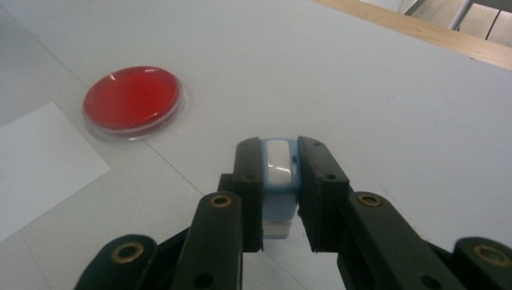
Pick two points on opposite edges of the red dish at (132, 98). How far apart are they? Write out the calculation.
Actual span ≈ 7.5 cm
Opposite edges: (92, 121), (175, 77)
Span in the image = √((175 - 92)² + (121 - 77)²) = 94 px
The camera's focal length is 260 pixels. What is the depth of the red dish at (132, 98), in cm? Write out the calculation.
Distance = focal length × actual span / span in the image = 260 × 7.5 / 94 = 20.7 cm
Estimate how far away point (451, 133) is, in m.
0.211
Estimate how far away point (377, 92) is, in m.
0.242
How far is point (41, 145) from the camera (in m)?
0.201
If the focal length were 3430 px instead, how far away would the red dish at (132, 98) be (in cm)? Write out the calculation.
Distance = focal length × actual span / span in the image = 3430 × 7.5 / 94 = 273.7 cm
